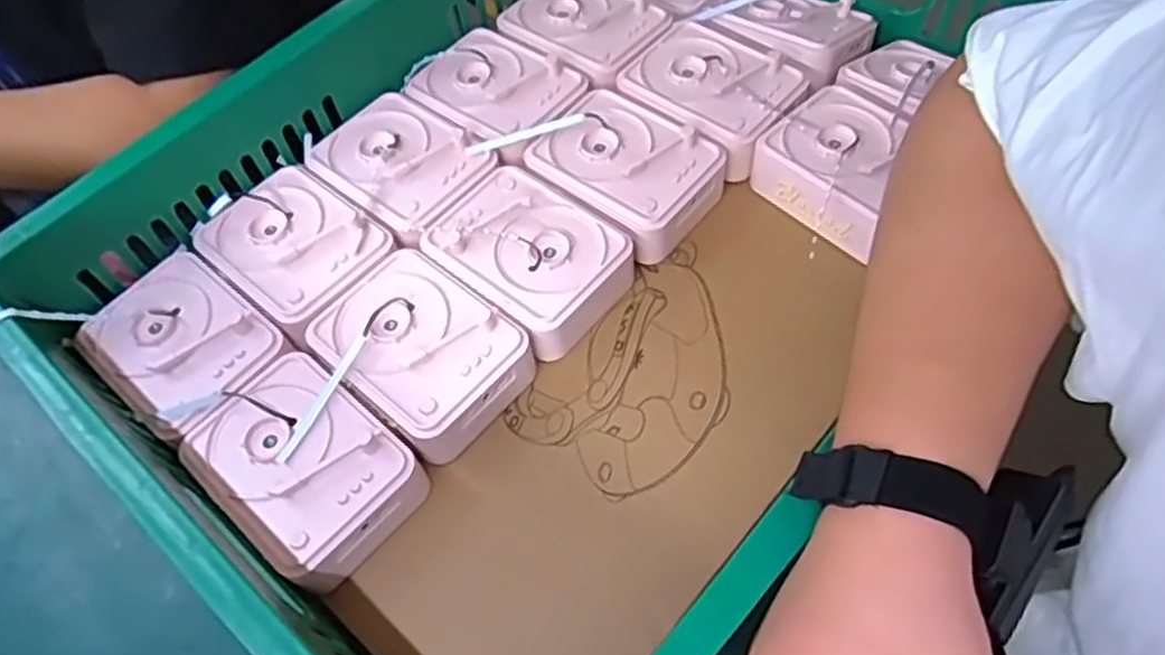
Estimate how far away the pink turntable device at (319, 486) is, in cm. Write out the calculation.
Edge pixels: (229, 396), (378, 545)
Actual span ≈ 13.0 cm
Span in pixels = √((378 - 229)² + (545 - 396)²) = 211 px
Focal length ≈ 790 px
Depth = focal length · actual span / span in pixels = 790 · 13.0 / 211 = 48.7 cm
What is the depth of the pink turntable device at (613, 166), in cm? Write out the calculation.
Edge pixels: (569, 111), (698, 221)
Actual span ≈ 12.6 cm
Span in pixels = √((698 - 569)² + (221 - 111)²) = 170 px
Depth = focal length · actual span / span in pixels = 790 · 12.6 / 170 = 58.6 cm
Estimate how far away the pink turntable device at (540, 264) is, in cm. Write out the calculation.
Edge pixels: (471, 194), (602, 316)
Actual span ≈ 12.5 cm
Span in pixels = √((602 - 471)² + (316 - 194)²) = 179 px
Depth = focal length · actual span / span in pixels = 790 · 12.5 / 179 = 55.2 cm
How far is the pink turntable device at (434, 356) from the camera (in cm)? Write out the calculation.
Edge pixels: (360, 283), (500, 414)
Actual span ≈ 12.6 cm
Span in pixels = √((500 - 360)² + (414 - 283)²) = 192 px
Depth = focal length · actual span / span in pixels = 790 · 12.6 / 192 = 51.8 cm
